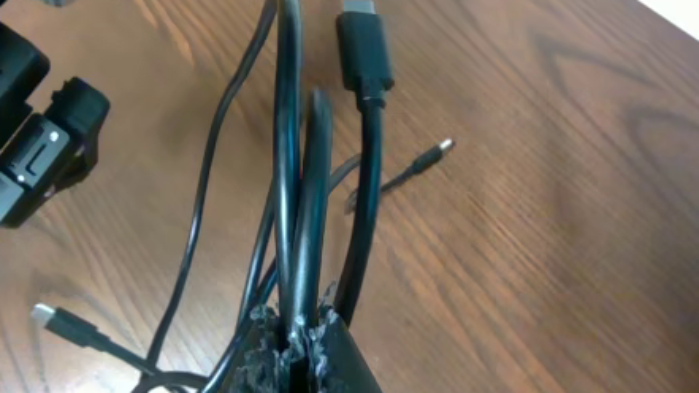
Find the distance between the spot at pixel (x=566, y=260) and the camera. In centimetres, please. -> 41.9 centimetres, roughly.
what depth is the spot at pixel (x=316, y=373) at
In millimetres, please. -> It's roughly 74 millimetres from the lens.
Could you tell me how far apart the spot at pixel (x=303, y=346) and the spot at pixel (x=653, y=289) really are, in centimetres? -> It's about 40.5 centimetres.
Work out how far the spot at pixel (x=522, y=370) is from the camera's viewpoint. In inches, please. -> Maybe 15.4 inches.
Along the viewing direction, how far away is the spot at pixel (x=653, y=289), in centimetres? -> It's 41.6 centimetres away.
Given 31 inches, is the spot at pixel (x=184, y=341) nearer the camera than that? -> Yes.
